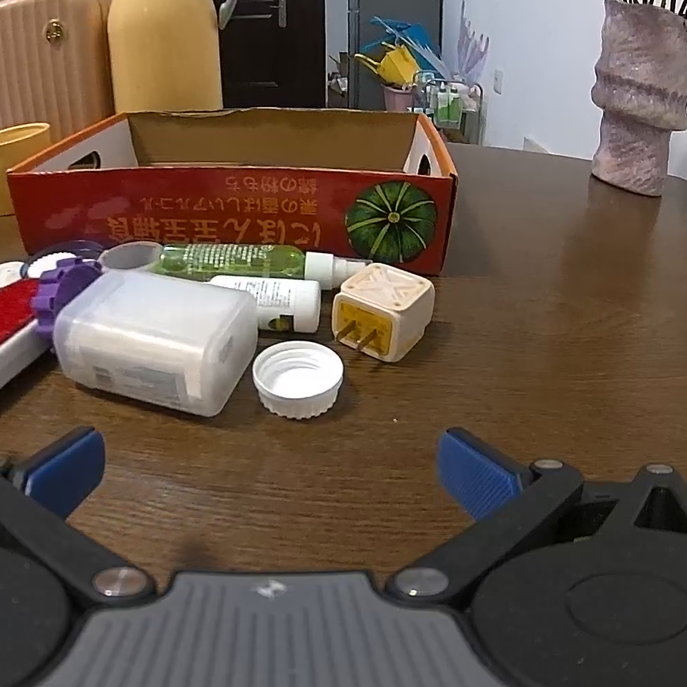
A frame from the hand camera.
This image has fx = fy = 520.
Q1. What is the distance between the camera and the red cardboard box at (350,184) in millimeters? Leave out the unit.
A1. 309

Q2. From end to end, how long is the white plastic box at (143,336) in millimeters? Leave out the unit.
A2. 96

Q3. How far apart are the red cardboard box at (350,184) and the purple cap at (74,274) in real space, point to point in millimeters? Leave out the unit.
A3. 171

